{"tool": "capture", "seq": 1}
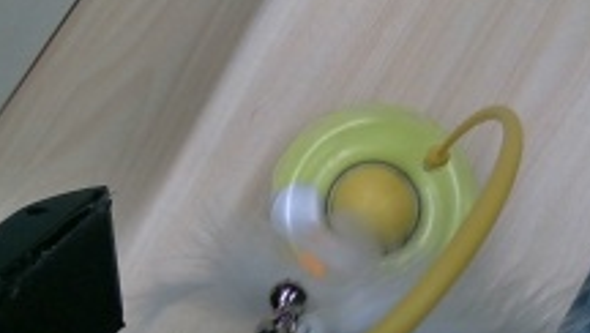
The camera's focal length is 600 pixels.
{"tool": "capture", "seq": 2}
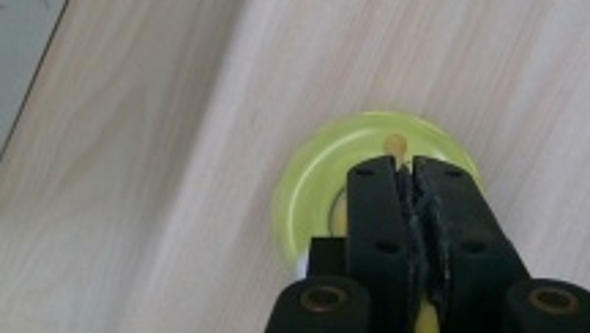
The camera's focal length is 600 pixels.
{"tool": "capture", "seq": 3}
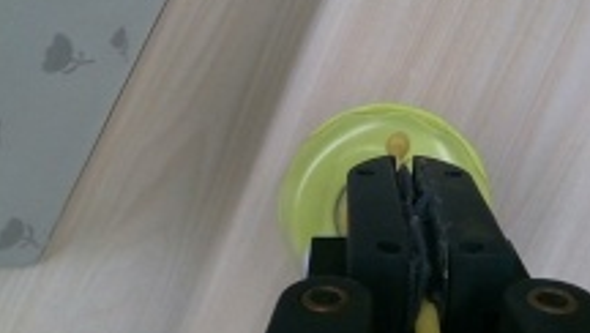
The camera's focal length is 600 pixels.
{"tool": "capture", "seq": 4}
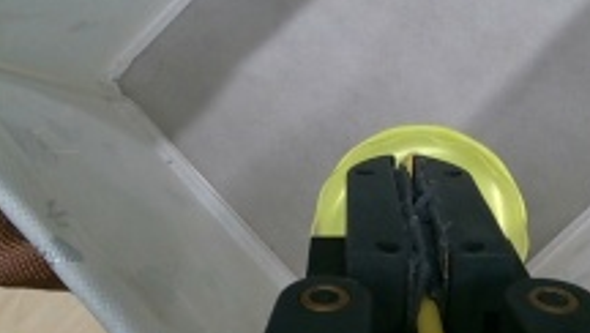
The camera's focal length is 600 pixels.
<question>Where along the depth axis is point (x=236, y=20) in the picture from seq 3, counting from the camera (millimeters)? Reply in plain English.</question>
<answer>It's 343 millimetres away.</answer>
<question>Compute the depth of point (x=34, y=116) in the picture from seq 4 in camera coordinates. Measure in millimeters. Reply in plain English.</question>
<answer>About 268 millimetres.</answer>
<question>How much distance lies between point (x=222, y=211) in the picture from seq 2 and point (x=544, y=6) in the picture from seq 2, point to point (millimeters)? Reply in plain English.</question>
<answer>About 182 millimetres, straight-line.</answer>
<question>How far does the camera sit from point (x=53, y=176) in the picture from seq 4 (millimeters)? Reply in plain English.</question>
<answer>The camera is 230 millimetres from point (x=53, y=176) in the picture from seq 4.</answer>
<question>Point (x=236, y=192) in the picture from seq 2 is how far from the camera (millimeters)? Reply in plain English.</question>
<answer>About 294 millimetres.</answer>
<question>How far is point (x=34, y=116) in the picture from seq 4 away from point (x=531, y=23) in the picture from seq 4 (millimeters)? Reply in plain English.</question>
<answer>approx 270 millimetres</answer>
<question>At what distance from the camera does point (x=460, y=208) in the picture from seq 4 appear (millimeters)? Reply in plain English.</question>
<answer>101 millimetres, roughly.</answer>
